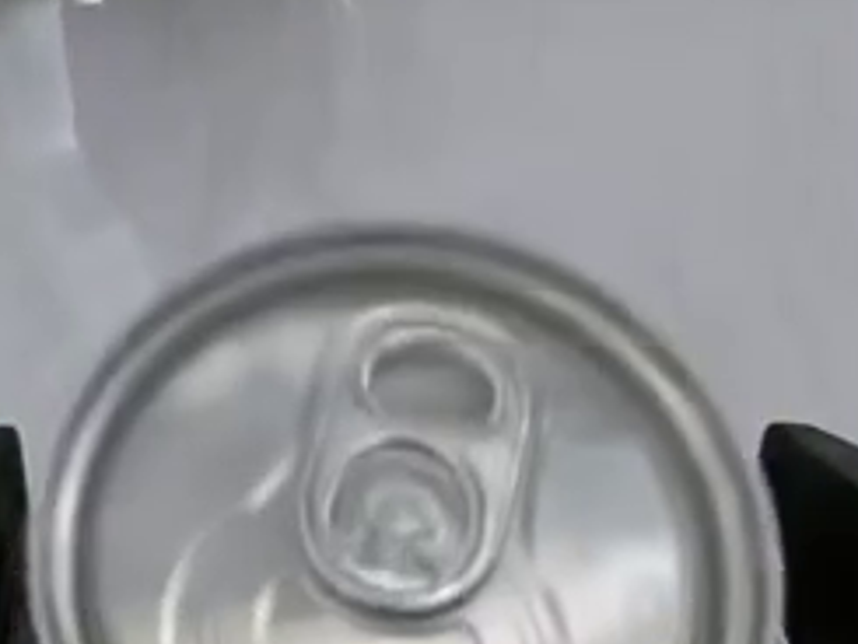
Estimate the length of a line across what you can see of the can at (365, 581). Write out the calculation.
Actual size ≈ 5.6 cm
Edge pixels: (26, 581), (779, 581)
Apparent size = 779 - 26 = 753 px
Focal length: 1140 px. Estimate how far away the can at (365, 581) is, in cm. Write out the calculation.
Depth = focal length · actual size / apparent size = 1140 · 5.6 / 753 = 8.5 cm
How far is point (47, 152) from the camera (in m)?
0.27
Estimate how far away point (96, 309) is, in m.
0.24
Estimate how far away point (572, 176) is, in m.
0.26
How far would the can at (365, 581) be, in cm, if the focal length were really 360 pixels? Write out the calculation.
Depth = focal length · actual size / apparent size = 360 · 5.6 / 753 = 2.7 cm
